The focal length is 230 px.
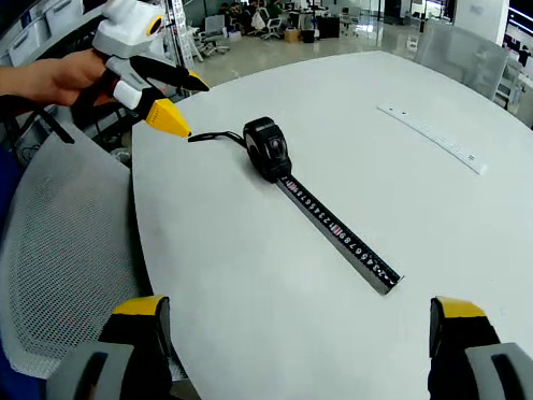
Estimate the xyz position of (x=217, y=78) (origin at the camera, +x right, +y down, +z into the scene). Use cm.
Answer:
(-71.7, -165.5, 280.5)

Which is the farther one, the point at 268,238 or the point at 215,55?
the point at 215,55

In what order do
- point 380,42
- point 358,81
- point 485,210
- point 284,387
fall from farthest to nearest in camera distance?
point 380,42, point 358,81, point 485,210, point 284,387

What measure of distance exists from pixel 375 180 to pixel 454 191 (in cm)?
14.9

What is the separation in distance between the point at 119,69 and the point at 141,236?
24.8cm

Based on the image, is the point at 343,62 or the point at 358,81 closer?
the point at 358,81

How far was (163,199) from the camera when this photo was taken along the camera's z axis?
0.371 m

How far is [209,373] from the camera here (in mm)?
193

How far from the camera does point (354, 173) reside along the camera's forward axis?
1.133ft

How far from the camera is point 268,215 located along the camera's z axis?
318 mm

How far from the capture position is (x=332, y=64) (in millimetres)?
709

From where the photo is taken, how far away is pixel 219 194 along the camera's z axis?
14.12 inches

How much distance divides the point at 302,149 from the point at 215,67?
3628mm

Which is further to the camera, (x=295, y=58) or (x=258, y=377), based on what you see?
(x=295, y=58)

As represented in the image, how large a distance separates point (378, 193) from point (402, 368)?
24.8 centimetres

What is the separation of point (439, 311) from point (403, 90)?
67.9cm

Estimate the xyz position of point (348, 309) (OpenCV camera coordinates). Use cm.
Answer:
(8.8, 12.2, 22.0)

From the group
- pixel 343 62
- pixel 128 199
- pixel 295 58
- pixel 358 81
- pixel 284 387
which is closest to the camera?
pixel 284 387

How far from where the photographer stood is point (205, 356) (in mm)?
207

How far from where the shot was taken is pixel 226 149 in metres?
0.433

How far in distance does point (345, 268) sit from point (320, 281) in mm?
34

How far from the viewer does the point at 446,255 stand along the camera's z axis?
23.0cm

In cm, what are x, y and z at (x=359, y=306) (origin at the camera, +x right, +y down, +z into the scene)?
(10.0, 11.9, 22.0)
